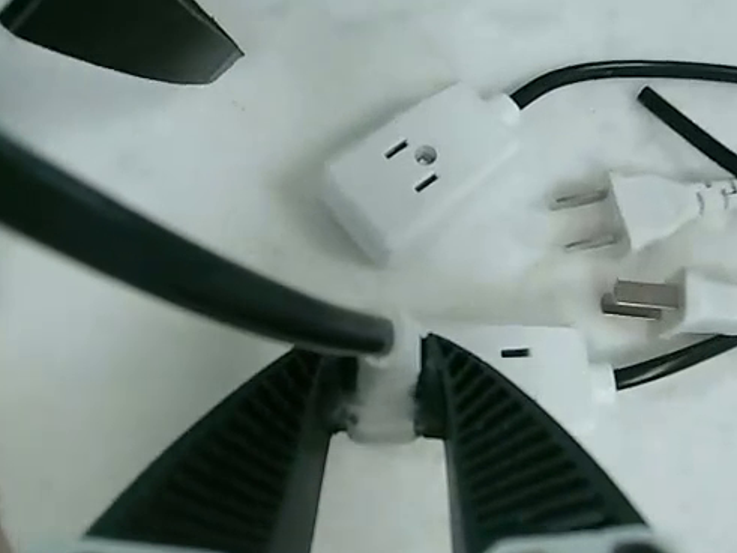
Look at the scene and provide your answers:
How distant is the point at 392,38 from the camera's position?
0.22m

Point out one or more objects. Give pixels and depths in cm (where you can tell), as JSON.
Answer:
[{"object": "white rectangular outlet socket", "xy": [418, 172], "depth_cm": 17.2}, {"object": "thick black cord", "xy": [149, 262]}, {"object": "white two-prong plug", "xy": [380, 413], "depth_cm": 12.4}]

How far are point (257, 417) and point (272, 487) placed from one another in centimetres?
1.6

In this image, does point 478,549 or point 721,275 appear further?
point 721,275

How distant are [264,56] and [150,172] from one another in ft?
0.17

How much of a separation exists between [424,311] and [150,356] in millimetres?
73

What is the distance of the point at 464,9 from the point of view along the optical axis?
219 millimetres

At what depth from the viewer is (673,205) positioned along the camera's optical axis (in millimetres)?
181

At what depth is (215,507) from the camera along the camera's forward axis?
89mm

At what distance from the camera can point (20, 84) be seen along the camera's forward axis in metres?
0.21

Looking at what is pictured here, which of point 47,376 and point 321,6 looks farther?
point 321,6

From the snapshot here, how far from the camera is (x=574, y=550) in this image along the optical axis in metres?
0.08

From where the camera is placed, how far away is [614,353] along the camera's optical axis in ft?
0.60

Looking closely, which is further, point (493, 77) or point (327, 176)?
point (493, 77)

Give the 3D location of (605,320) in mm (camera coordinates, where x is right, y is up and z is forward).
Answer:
(65, -12, 185)

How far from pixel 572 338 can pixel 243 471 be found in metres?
0.10

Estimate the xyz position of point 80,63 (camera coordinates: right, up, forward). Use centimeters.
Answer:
(-8.7, 6.5, 20.9)

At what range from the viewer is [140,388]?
179mm
